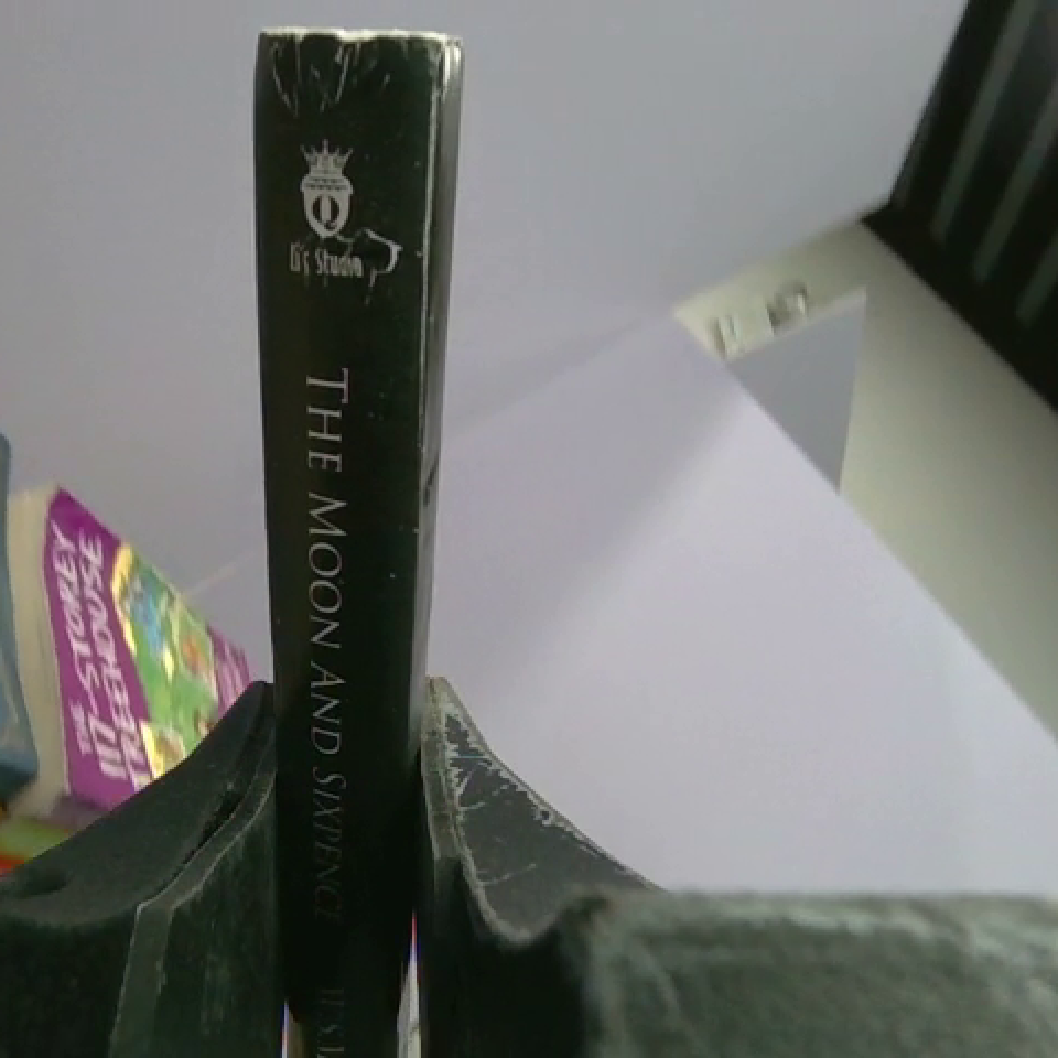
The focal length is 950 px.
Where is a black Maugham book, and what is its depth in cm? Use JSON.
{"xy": [358, 89], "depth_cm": 7.3}
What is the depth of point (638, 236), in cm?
93.4
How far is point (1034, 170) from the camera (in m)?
2.08
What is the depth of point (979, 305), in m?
2.44
